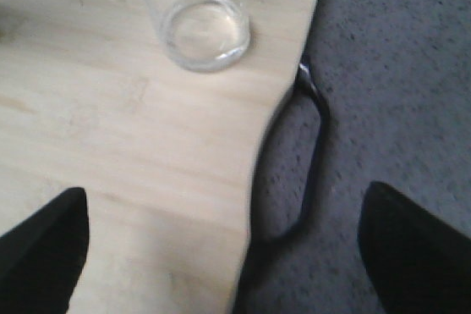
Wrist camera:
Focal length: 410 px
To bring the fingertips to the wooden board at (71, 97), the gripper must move 74 millimeters to the left, 4 millimeters up and 86 millimeters forward.
